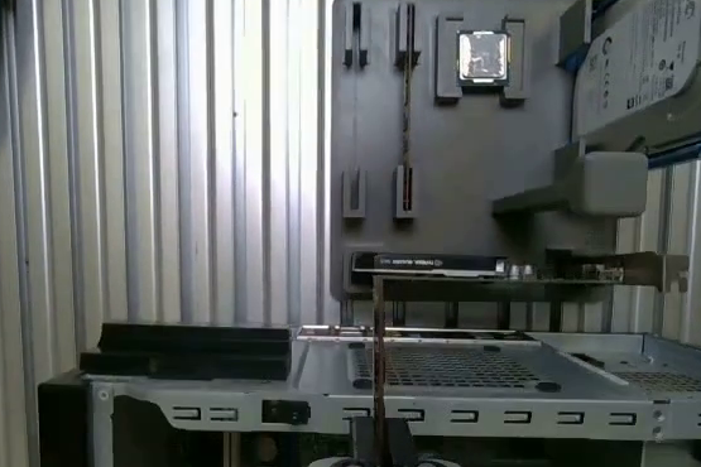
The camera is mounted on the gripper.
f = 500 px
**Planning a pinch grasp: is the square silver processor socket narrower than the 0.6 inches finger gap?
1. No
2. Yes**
1

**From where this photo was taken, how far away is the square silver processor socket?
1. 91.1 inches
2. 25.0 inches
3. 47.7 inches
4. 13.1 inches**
4

